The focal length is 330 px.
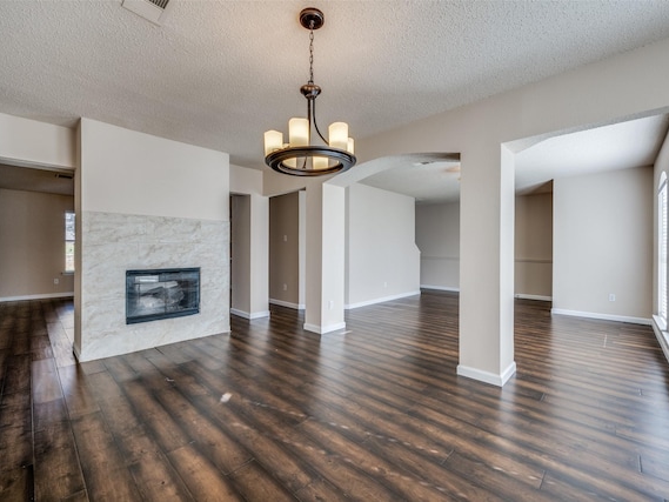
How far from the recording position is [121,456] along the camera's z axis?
202 cm

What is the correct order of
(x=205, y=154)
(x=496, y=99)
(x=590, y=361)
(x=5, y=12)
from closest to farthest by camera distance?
(x=5, y=12), (x=496, y=99), (x=590, y=361), (x=205, y=154)

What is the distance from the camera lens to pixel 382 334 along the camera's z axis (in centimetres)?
485

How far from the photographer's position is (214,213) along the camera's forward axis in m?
4.86

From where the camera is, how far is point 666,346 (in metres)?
3.82

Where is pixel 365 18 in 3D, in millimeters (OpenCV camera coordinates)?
(191, -1462, 2061)

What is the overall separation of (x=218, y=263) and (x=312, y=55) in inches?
133

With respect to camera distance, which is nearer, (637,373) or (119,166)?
(637,373)

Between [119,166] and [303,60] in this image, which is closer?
[303,60]

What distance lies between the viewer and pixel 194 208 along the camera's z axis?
15.3 feet

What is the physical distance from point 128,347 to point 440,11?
461 centimetres

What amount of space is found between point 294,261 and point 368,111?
4041 millimetres

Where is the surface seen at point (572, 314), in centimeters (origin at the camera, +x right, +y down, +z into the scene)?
(445, 119, 616)

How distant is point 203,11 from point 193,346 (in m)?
3.71

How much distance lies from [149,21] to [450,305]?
6980 millimetres

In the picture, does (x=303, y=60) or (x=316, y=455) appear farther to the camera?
(x=303, y=60)

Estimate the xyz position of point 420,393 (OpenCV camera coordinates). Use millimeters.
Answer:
(755, 1253, 2894)

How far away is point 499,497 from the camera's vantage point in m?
1.68

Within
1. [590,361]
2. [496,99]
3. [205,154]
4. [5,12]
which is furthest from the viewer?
[205,154]

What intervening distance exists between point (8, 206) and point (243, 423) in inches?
343

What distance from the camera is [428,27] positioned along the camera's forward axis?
215 cm

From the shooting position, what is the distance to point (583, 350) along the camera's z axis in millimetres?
4050

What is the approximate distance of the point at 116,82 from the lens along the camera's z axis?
9.50 ft
